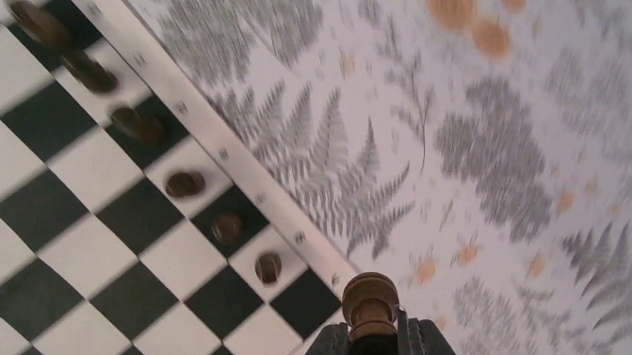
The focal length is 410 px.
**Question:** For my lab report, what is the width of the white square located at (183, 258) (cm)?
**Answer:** Roughly 3.7 centimetres.

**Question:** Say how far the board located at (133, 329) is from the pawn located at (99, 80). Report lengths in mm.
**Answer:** Roughly 147 millimetres.

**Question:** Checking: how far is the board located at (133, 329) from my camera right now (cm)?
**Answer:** Roughly 24.6 centimetres.

